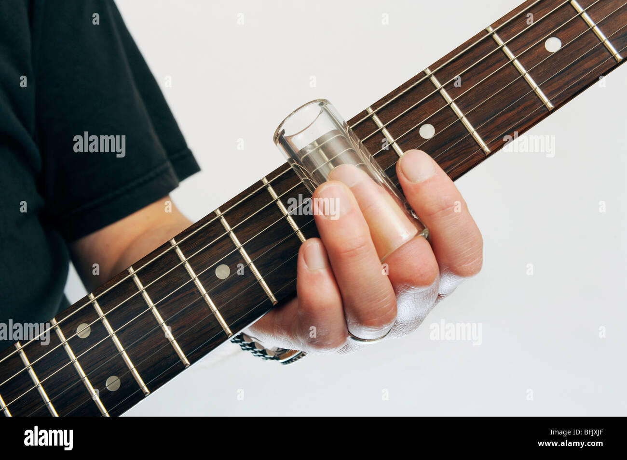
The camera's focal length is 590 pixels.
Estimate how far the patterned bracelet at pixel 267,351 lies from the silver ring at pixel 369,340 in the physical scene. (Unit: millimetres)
approximately 72 mm
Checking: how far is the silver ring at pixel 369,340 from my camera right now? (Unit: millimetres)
approximately 245 mm
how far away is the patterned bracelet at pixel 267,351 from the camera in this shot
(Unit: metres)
approximately 0.298 m
